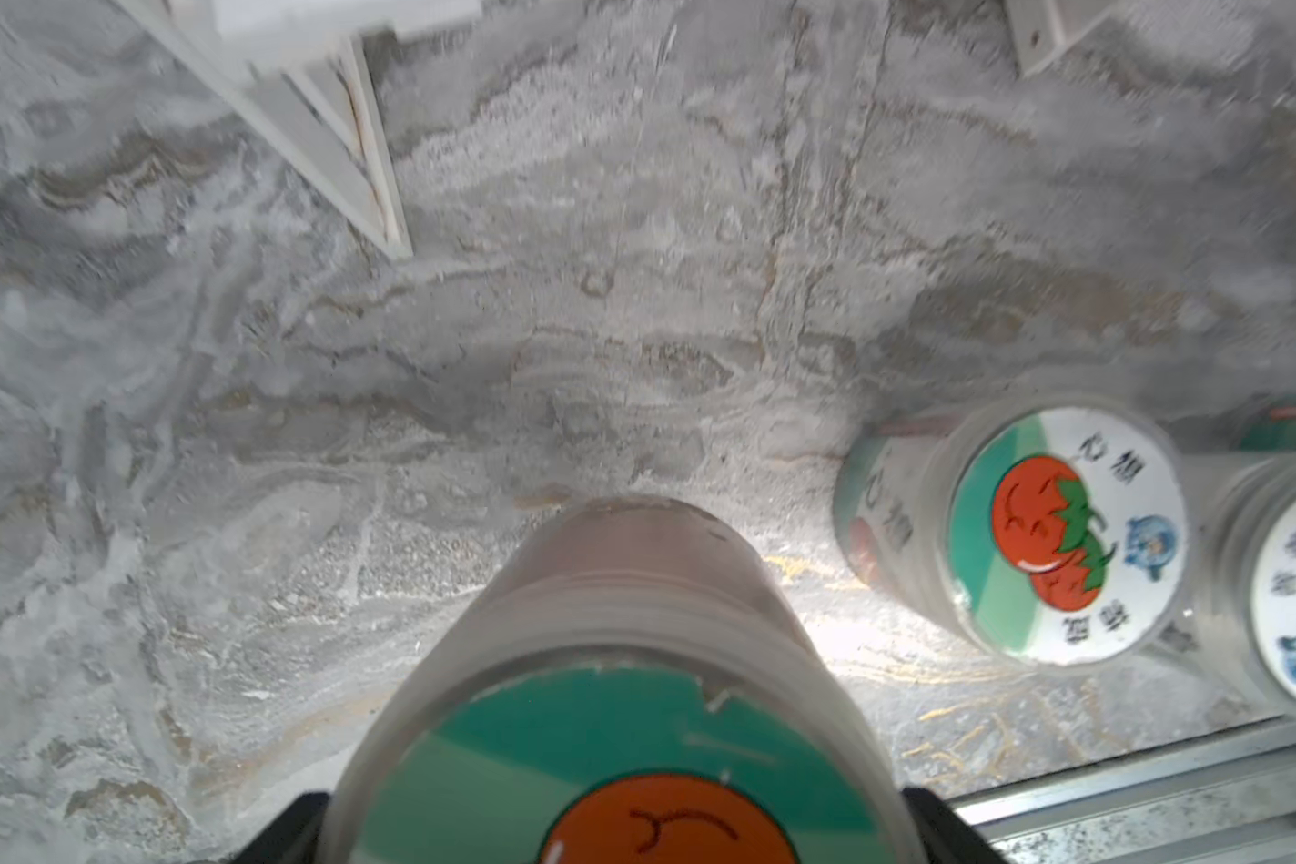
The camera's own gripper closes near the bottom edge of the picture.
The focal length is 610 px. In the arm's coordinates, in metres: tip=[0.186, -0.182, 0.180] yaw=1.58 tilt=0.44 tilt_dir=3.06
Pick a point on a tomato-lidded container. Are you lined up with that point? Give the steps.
Tomato-lidded container: at (626, 861)
Going straight down, the gripper lands at: (617, 830)
Error right in the picture ≈ 0.001 m
Error up in the picture ≈ 0.005 m, ignoring height (the point only appears below the landing spot because of the viewpoint)
Picture right, in the arm's axes = (cos(yaw), sin(yaw)) = (cos(1.58), sin(1.58)) = (-0.009, 1.000)
Picture up, in the arm's axes = (-sin(yaw), cos(yaw)) = (-1.000, -0.009)
Move = error right × picture right + error up × picture up = 0.001 × (-0.009, 1.000) + 0.005 × (-1.000, -0.009) = (-0.005, 0.001) m
New position = tip + move = (0.186, -0.182) + (-0.005, 0.001) = (0.181, -0.181) m
Length of the move = √((-0.005)² + 0.001²) = 0.005 m
Lined up (within 0.02 m)? 0.005 < 0.02, so yes
